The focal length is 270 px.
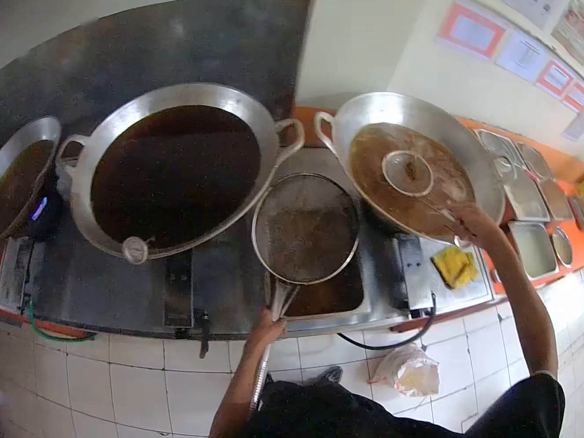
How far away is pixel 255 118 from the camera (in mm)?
682

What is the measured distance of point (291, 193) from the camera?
0.763 m

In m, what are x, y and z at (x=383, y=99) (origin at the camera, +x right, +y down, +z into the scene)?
(0.285, -0.385, 0.772)

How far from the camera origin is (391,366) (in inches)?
49.73

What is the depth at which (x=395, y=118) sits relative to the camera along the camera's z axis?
0.800 metres

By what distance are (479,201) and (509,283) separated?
0.420 m

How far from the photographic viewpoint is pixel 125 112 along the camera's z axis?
2.135 feet

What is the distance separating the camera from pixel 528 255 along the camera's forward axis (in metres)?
0.786

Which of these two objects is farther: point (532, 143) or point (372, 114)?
point (532, 143)

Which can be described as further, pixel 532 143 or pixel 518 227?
pixel 532 143

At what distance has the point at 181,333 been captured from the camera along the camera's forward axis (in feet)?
2.056

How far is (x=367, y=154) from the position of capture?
0.742m

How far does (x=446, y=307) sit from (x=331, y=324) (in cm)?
42.0

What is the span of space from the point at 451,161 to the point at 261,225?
0.630 m

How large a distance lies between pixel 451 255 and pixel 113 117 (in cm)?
119.5

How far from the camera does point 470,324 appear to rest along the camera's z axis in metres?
1.478

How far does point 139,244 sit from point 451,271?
35.19 inches

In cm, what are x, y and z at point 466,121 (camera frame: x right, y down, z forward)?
(83.3, -48.7, 105.9)

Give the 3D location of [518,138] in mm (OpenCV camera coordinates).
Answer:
(1236, -460, 1060)

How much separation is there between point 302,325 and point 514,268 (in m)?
0.487
